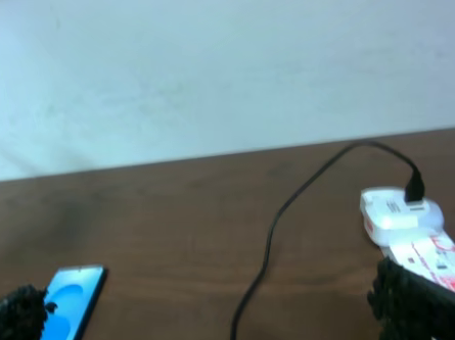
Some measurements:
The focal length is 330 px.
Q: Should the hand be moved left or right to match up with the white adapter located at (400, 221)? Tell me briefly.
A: For alignment with the white adapter located at (400, 221), the direction of travel is right.
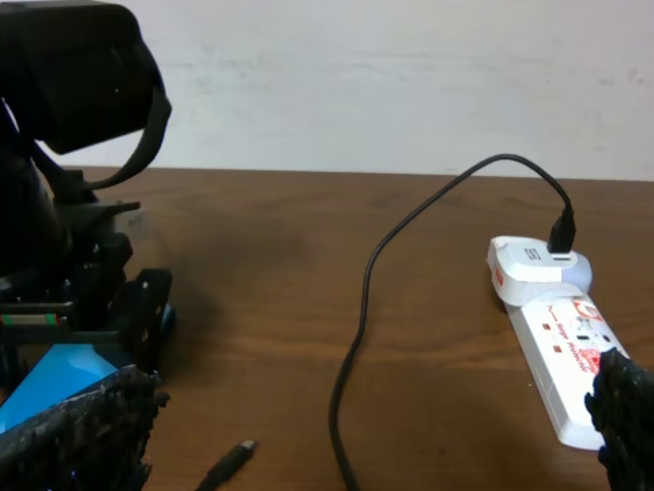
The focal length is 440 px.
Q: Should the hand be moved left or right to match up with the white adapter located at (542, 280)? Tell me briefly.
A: For alignment with the white adapter located at (542, 280), the direction of travel is right.
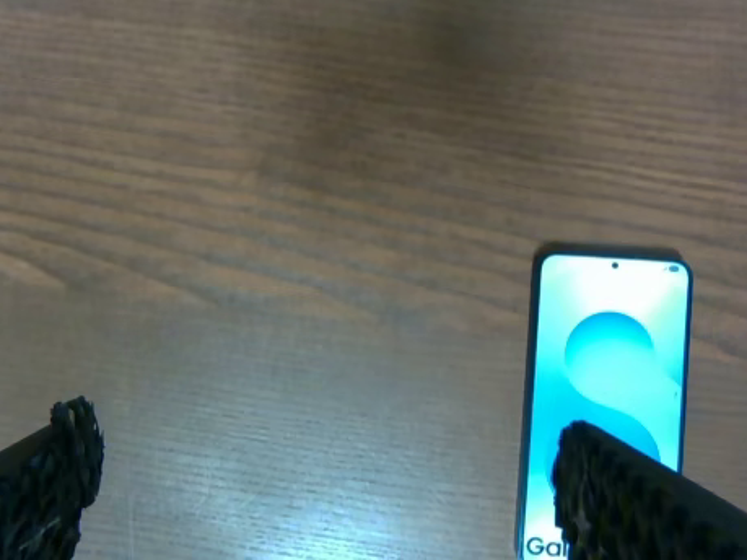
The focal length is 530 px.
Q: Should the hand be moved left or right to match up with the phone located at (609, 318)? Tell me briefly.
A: For alignment with the phone located at (609, 318), the direction of travel is right.
